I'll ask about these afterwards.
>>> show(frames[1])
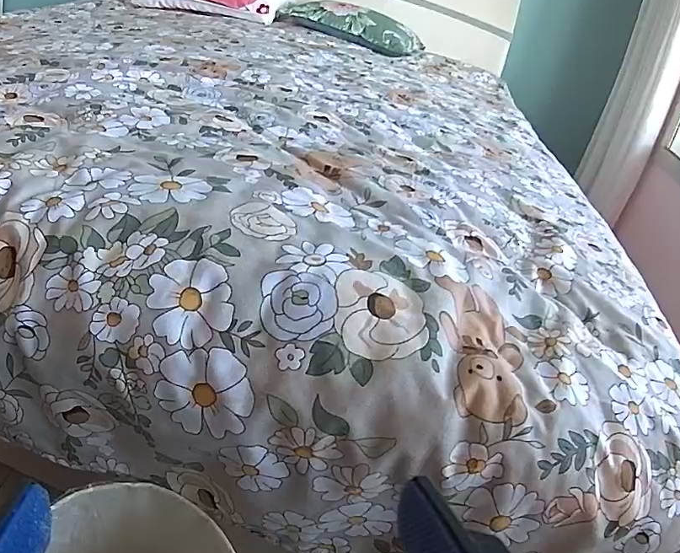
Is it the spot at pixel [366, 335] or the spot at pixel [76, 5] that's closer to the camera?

spot at pixel [366, 335]

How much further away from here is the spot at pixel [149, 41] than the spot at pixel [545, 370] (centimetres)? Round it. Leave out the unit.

74

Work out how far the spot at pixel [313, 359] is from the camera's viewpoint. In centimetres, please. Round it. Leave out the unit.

40

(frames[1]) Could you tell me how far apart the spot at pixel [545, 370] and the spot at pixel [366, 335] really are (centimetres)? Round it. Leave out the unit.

19

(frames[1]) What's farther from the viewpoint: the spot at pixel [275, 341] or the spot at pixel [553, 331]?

spot at pixel [553, 331]

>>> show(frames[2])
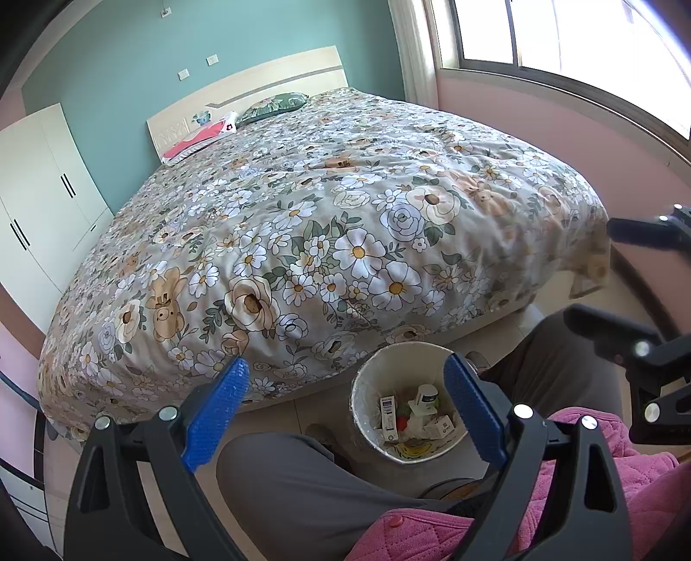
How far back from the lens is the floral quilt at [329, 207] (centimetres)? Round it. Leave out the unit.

44

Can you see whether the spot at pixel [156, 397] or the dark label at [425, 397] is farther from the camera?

dark label at [425, 397]

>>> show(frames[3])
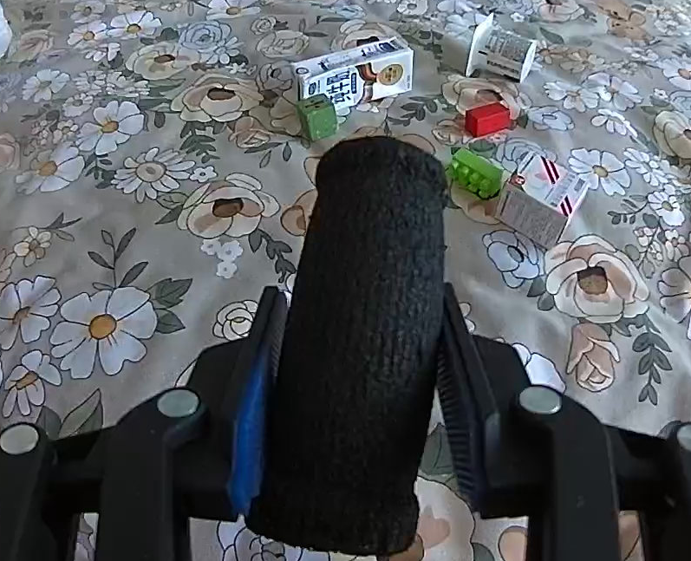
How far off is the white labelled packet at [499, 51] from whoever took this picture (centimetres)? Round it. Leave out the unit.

51

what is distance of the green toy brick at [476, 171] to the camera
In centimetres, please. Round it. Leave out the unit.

42

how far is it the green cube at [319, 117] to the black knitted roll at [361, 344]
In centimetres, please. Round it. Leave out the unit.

41

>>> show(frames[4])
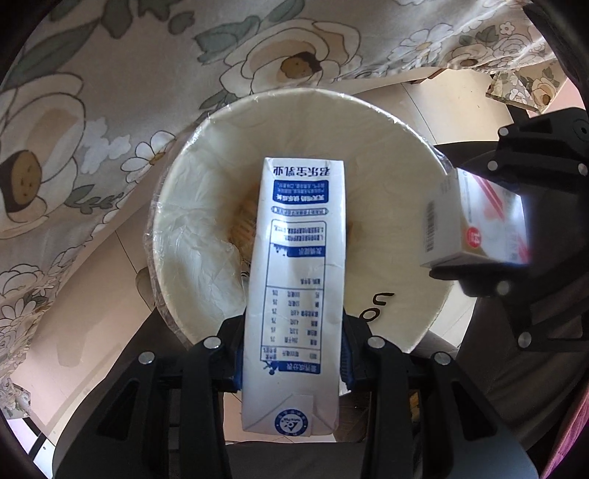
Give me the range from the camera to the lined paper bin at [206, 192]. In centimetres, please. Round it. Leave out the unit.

19

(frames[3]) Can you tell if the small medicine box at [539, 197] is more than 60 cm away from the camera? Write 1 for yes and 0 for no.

0

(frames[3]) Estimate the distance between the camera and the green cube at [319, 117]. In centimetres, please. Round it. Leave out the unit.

47

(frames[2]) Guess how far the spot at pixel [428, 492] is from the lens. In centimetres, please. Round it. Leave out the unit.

50

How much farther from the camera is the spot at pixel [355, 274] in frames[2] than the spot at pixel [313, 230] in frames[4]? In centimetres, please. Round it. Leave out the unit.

30

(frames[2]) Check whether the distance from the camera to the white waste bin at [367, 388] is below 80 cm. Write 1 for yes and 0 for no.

1

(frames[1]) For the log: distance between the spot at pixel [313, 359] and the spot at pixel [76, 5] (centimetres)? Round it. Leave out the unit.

201

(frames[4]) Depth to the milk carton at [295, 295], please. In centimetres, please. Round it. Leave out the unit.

8

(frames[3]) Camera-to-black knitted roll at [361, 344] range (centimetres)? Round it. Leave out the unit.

9

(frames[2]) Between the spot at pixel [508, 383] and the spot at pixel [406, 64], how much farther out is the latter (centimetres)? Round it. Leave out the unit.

119

